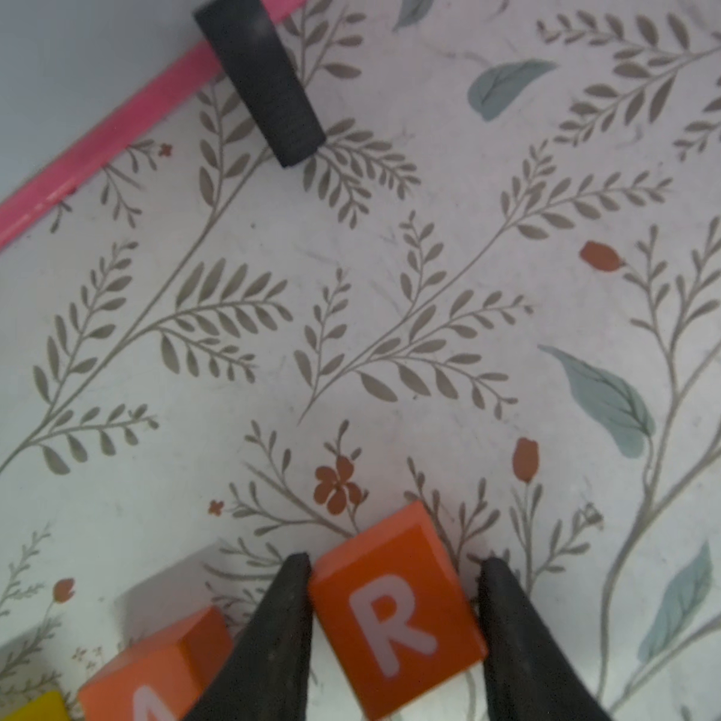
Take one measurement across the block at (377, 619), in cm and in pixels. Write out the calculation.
Real size: about 3.0 cm
Edge pixels: (331, 643), (458, 580)
Size in pixels = sqrt((458 - 331)^2 + (643 - 580)^2) = 142 px
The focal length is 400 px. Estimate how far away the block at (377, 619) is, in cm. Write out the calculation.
Distance = focal length * real size / size in pixels = 400 * 3.0 / 142 = 8.5 cm
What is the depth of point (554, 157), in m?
0.103
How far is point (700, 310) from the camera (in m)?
0.098
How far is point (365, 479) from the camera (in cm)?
10.4
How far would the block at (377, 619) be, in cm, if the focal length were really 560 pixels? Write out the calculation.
Distance = focal length * real size / size in pixels = 560 * 3.0 / 142 = 11.8 cm
